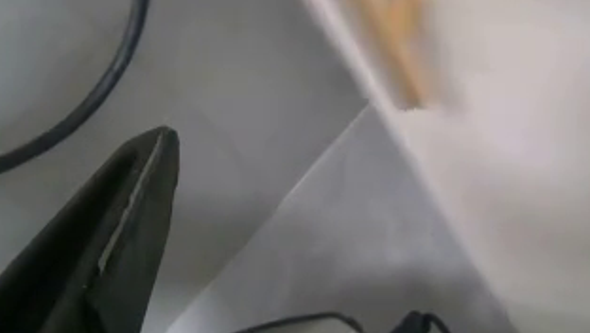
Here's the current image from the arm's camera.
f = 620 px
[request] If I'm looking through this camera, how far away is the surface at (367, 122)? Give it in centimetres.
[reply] Somewhere near 100.3 cm.
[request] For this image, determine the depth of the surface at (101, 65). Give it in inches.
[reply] Somewhere near 29.5 in.
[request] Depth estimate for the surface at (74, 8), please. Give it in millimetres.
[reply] The camera is 701 mm from the surface at (74, 8).
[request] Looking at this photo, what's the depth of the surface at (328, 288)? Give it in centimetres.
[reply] It's about 89.3 cm away.
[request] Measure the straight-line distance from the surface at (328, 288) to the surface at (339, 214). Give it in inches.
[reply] Estimated: 4.5 in.
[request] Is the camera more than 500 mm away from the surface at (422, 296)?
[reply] yep
